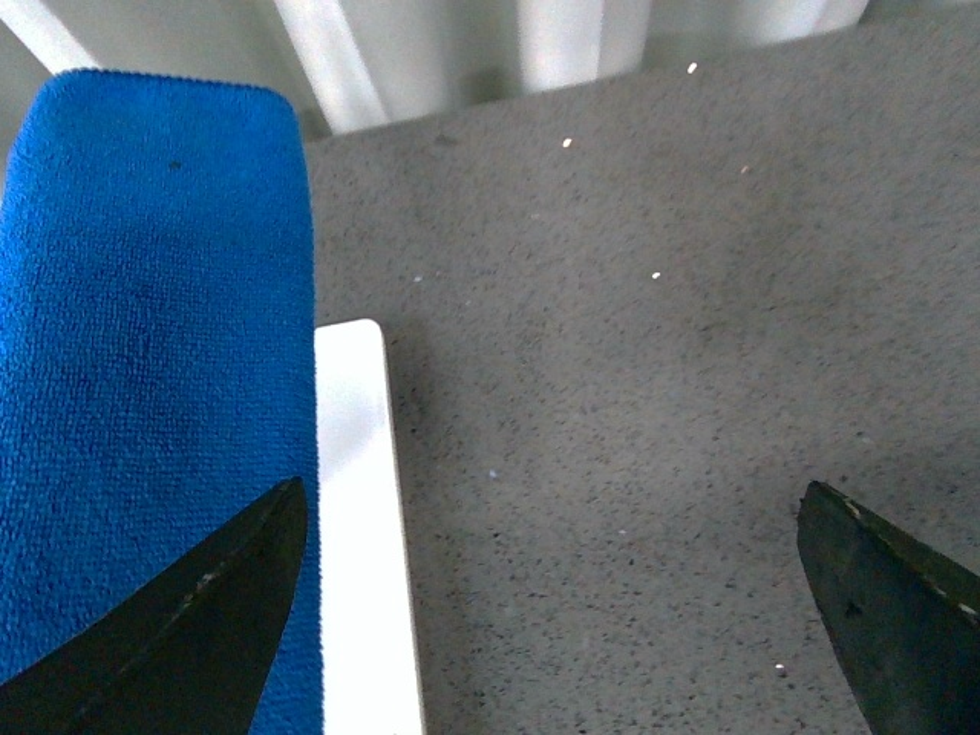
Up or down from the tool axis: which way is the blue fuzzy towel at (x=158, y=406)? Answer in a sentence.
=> Shift down.
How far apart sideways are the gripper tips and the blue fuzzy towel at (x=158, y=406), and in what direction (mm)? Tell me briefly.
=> Around 105 mm left.
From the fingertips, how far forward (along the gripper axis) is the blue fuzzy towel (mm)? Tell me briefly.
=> 71 mm forward.
